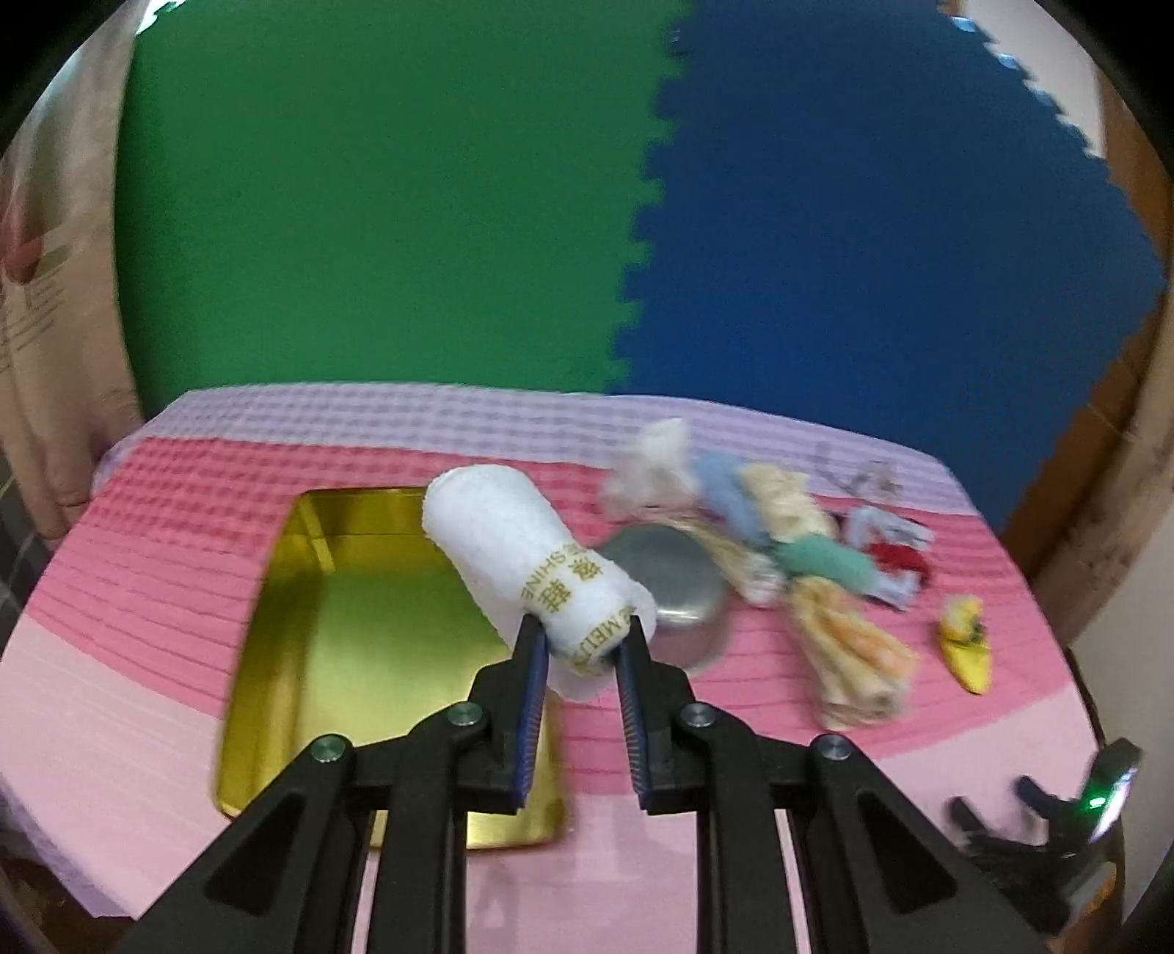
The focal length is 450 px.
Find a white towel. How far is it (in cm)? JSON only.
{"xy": [519, 561], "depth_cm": 13.2}
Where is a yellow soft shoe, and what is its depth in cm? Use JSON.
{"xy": [960, 630], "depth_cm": 28.4}
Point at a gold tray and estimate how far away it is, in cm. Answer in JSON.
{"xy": [368, 634], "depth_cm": 27.2}
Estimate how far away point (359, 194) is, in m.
0.366
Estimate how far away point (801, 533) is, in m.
0.324
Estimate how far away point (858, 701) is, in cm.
23.6
